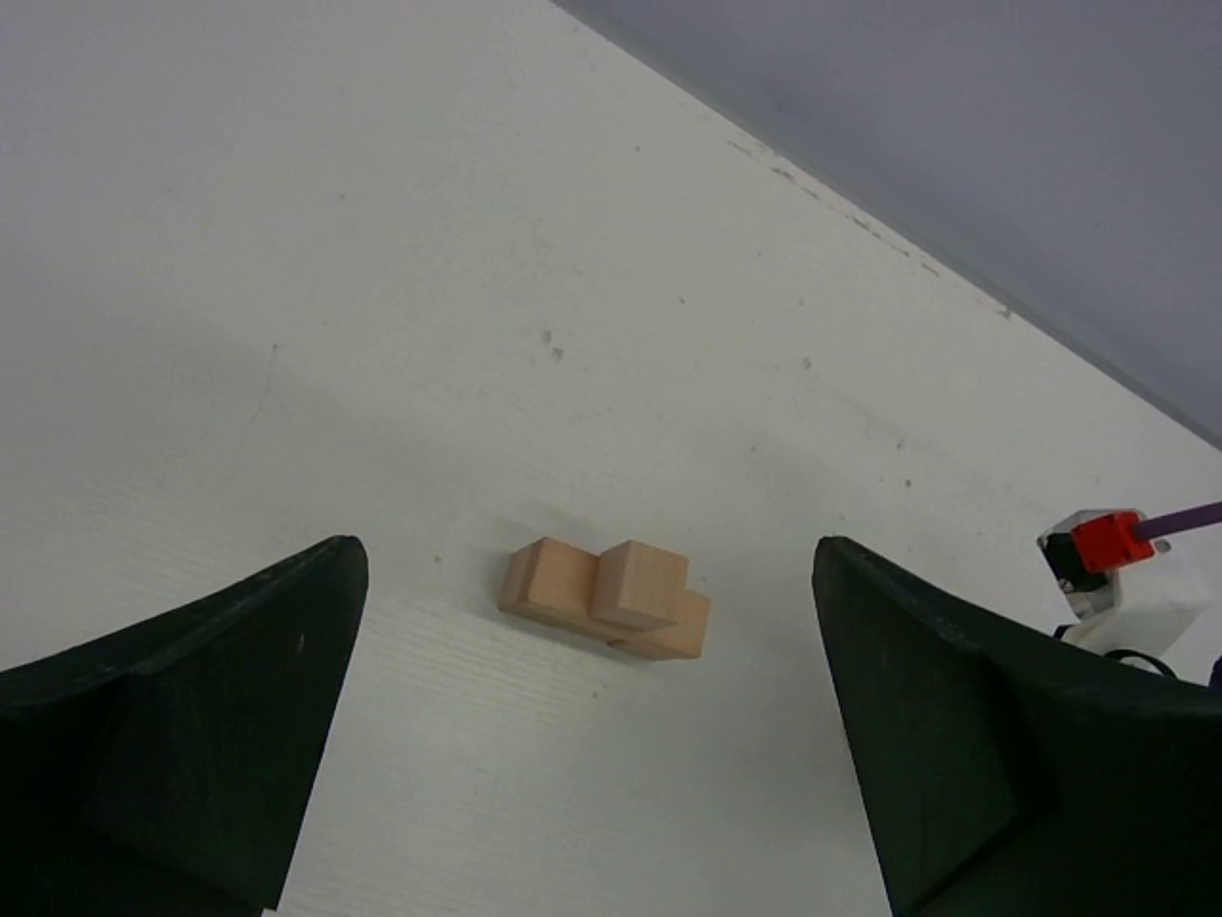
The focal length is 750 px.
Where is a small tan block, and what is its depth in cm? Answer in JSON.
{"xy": [638, 583], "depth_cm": 31.5}
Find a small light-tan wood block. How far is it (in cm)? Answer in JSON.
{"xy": [548, 583], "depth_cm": 32.9}
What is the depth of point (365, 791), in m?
0.30
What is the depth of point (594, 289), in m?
0.43
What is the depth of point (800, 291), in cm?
50.9
